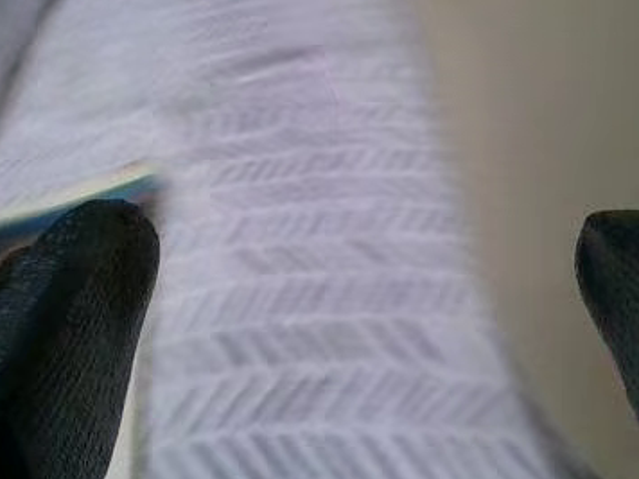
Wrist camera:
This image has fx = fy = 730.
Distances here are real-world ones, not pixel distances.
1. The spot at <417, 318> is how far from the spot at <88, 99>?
Measured in 3D, the distance from the spot at <88, 99> to the spot at <417, 318> is 43.8 cm.
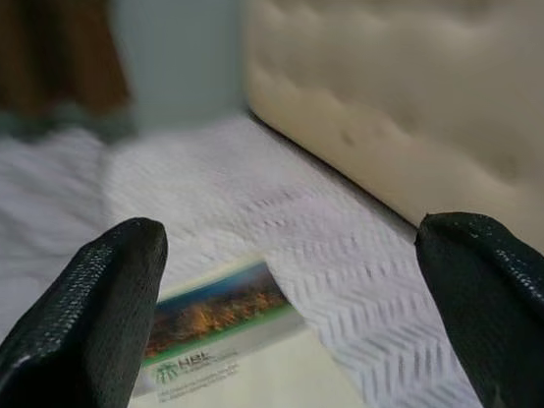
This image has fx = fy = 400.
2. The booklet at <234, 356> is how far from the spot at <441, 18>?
Measured in 3D, the distance from the spot at <441, 18> to the booklet at <234, 356> is 46.6 cm.
